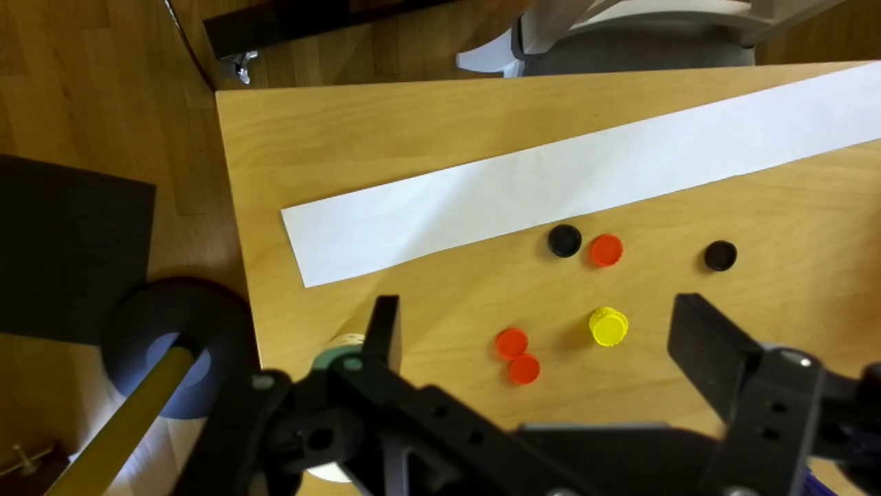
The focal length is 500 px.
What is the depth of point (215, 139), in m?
1.144
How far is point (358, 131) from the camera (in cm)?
43.0
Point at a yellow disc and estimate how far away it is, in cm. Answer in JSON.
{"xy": [607, 322], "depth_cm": 49.4}
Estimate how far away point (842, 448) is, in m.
0.114
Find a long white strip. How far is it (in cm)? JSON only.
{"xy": [359, 231], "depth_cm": 45.1}
